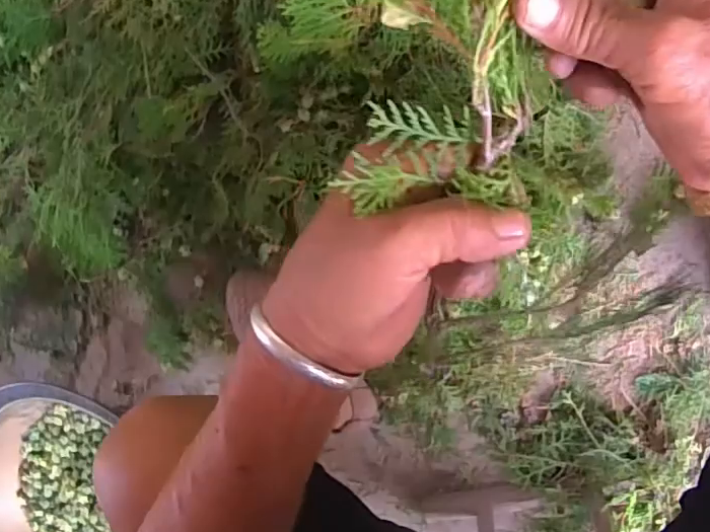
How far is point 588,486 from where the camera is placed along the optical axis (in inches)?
26.56

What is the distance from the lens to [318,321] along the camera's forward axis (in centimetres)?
24.7

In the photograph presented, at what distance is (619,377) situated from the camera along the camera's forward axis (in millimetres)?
674

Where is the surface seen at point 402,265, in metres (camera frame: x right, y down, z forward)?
(0.017, 0.000, 0.231)

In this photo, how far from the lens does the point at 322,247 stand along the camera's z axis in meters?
0.238

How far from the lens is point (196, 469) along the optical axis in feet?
0.893

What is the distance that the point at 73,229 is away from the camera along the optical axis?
690 mm

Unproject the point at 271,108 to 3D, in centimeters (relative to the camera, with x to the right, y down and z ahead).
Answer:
(-8.9, -16.1, 63.5)

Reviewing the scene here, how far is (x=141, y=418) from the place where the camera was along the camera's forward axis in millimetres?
361

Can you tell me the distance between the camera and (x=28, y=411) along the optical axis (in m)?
0.813

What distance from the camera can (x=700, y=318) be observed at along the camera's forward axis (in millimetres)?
642

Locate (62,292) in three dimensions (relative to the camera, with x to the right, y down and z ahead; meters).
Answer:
(-0.443, 0.058, 0.876)
